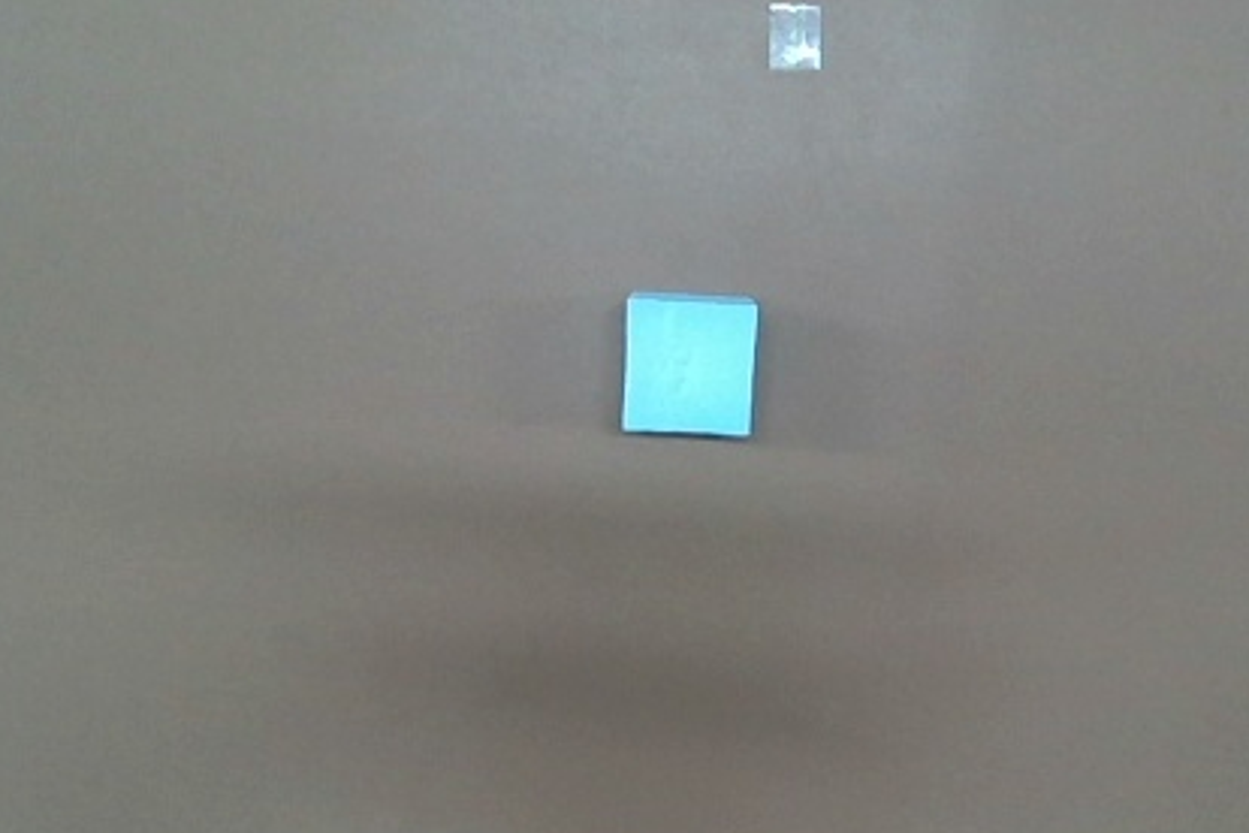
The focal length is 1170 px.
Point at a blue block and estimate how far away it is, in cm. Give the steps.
Location: (692, 342)
Edge pixels: (687, 432), (694, 296)
Apparent span = √((694 − 687)² + (432 − 296)²) = 136 px
True span ≈ 6.2 cm
Distance from the camera = focal length × true span / apparent span = 1170 × 6.2 / 136 = 53.3 cm
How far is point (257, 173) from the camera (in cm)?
57.1
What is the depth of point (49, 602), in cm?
61.4
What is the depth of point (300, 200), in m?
0.574
